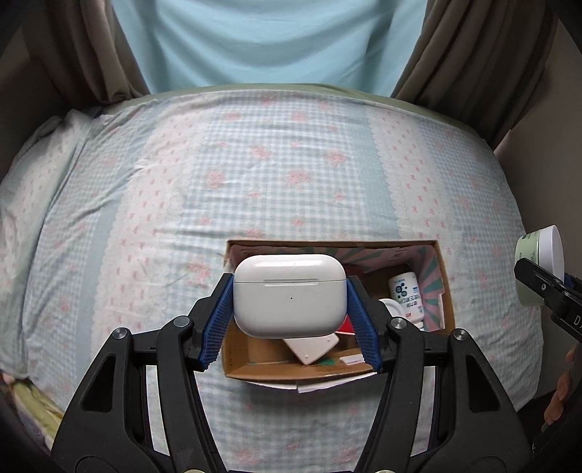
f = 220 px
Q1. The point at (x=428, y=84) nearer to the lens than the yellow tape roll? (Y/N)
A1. not in this picture

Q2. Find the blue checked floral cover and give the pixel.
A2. (x=254, y=163)

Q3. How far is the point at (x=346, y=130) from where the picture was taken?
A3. around 588 mm

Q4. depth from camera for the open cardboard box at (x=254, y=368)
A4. around 267 mm

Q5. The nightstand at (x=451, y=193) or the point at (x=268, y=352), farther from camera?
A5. no nightstand in this image

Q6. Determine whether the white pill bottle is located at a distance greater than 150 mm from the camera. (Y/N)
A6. Y

